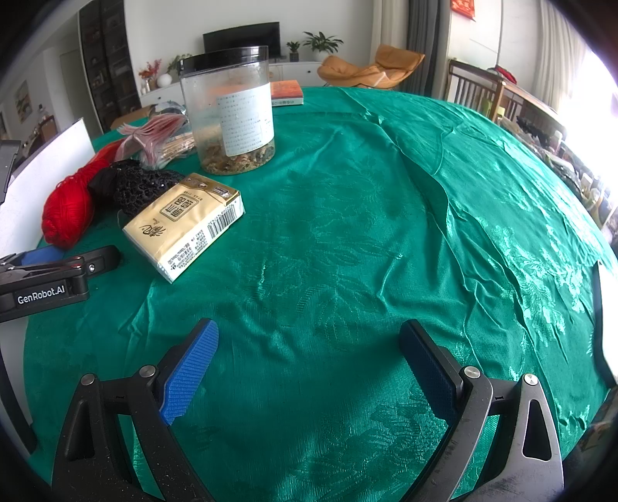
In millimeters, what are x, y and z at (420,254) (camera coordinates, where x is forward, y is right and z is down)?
(144, 75, -1)

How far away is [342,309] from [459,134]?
38.1 cm

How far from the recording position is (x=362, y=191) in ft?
0.617

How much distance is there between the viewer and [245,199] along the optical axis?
0.605 ft

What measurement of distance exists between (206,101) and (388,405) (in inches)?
9.31

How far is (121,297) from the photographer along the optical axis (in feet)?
0.416

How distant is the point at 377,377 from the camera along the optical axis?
98mm

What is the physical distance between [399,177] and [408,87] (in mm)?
2654

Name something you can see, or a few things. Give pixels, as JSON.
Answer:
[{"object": "yarn", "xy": [67, 209]}]

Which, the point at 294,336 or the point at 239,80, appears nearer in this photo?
the point at 294,336

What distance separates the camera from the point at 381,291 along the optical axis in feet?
0.421

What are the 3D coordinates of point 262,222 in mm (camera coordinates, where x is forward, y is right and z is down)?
(167, -31, -24)

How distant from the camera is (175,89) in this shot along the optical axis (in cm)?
198.7

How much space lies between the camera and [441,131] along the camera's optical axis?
0.987 ft

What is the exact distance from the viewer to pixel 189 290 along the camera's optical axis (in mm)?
131

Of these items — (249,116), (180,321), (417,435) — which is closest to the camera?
(417,435)

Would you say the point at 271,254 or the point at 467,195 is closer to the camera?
the point at 271,254

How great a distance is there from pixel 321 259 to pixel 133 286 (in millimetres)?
131
